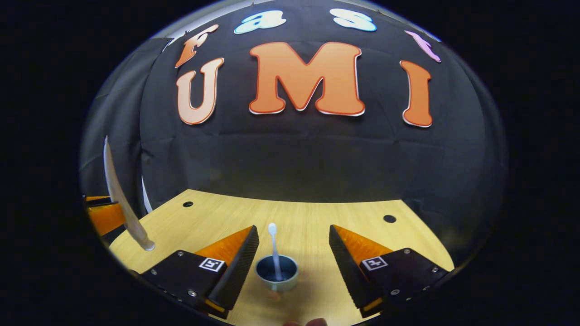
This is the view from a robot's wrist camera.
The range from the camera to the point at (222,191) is 62.5 cm.
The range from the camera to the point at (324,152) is 46.7 cm.
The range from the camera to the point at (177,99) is 42.6 cm.
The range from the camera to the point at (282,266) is 22.1 cm.
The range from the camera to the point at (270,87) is 38.4 cm.
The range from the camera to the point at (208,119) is 46.1 cm.
